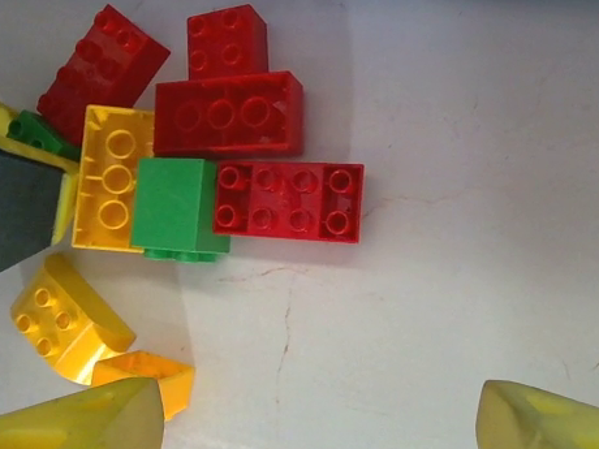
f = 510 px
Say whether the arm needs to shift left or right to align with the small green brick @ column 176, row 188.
left
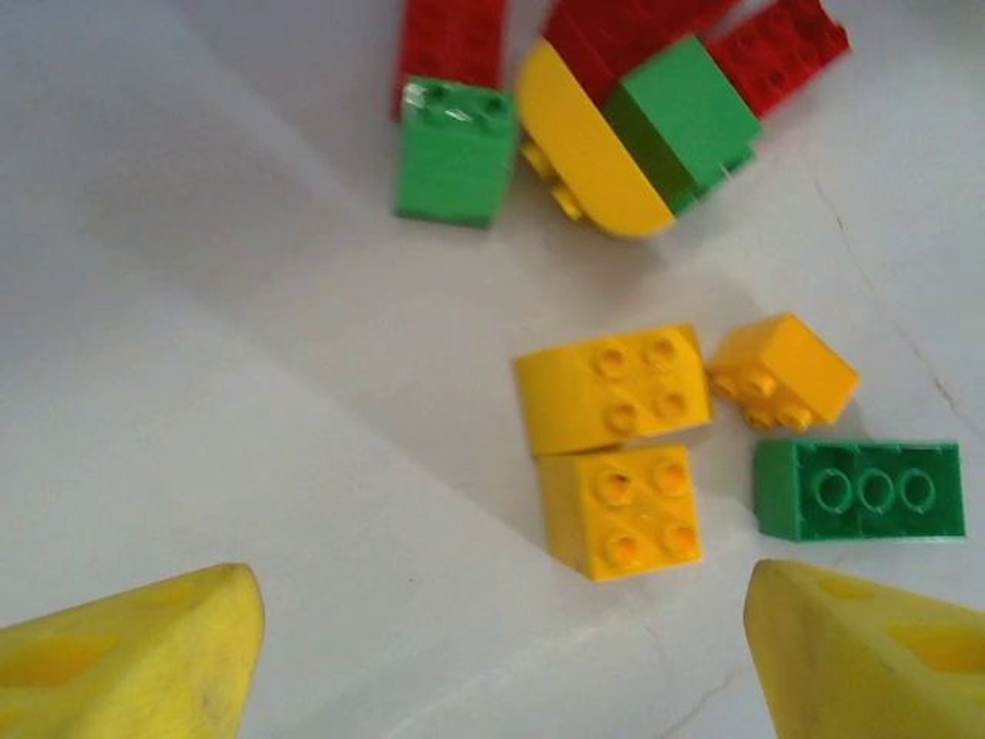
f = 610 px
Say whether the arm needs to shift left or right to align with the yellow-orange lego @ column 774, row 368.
right
